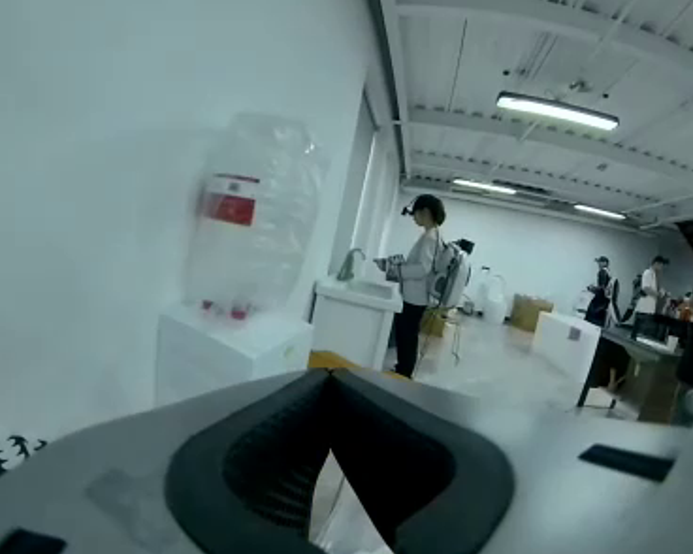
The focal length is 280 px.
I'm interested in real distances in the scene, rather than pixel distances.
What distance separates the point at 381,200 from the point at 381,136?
968mm

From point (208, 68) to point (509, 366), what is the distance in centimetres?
374.9

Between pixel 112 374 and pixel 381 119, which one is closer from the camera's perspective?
pixel 112 374

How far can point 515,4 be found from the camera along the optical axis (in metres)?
1.156

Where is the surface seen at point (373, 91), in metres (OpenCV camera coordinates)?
(0.287, -1.746, 2.335)

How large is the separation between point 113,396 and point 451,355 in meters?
3.310

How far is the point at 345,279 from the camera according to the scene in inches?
79.30

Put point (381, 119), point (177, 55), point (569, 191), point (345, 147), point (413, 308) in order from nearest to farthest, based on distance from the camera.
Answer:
point (177, 55) < point (345, 147) < point (413, 308) < point (381, 119) < point (569, 191)

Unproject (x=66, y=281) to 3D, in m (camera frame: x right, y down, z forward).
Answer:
(-0.464, 0.026, 0.354)

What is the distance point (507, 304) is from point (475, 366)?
3.233 meters

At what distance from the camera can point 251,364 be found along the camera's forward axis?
522 millimetres

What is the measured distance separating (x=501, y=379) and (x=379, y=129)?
312.2cm

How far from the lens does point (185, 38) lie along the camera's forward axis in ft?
1.333

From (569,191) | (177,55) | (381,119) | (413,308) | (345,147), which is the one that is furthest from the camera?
(569,191)

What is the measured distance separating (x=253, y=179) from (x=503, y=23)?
2295 mm

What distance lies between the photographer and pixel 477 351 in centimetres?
353.6

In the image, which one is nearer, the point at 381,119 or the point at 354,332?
the point at 354,332

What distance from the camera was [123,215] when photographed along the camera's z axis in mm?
432

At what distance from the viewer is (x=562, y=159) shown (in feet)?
11.309

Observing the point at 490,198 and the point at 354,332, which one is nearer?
the point at 354,332

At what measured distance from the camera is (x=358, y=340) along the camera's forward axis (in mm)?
1641

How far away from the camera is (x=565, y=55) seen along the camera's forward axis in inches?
60.22

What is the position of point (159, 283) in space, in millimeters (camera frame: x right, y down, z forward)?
(-420, 26, 567)
